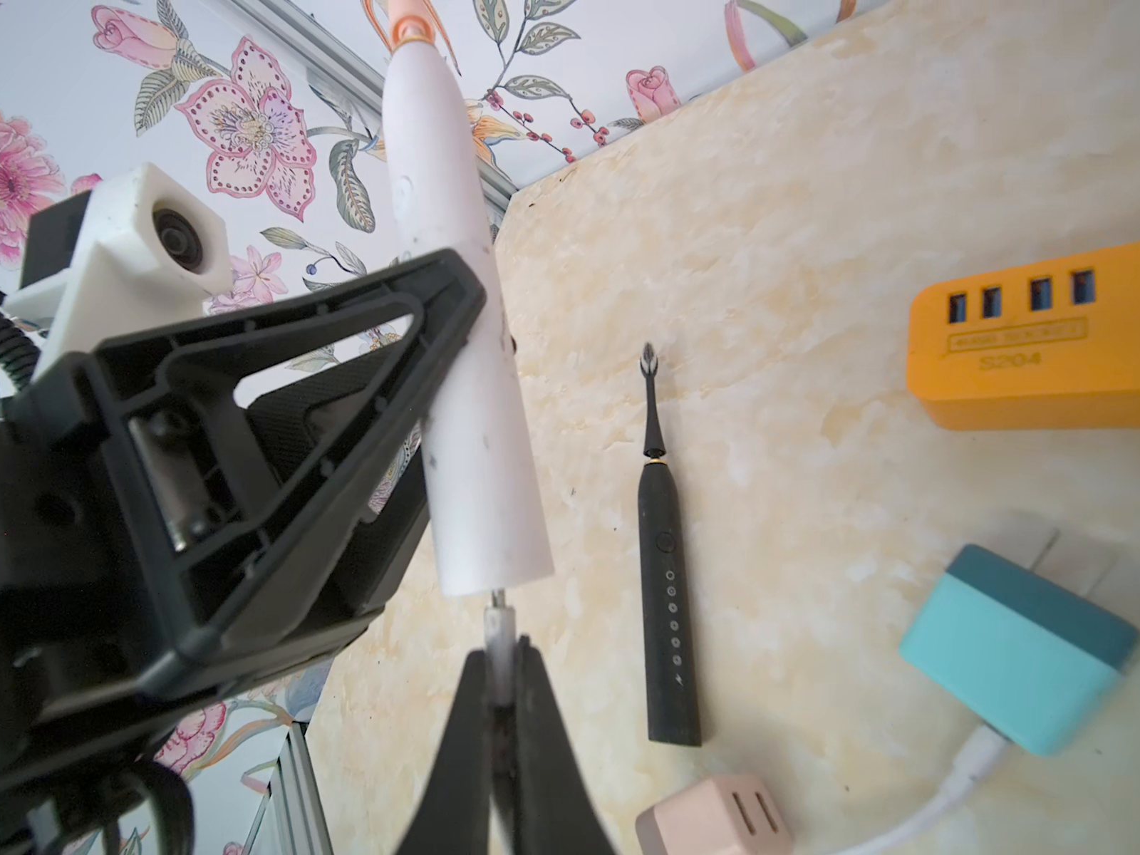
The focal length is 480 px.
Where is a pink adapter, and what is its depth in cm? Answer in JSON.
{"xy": [714, 817], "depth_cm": 18.0}
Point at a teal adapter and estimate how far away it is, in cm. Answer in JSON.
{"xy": [1019, 648], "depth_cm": 14.3}
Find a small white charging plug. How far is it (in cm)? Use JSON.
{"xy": [499, 627], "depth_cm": 8.6}
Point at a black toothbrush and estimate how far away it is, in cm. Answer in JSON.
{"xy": [665, 549], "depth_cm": 25.7}
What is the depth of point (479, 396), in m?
0.093
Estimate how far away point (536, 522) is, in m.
0.092
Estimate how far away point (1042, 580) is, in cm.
14.6
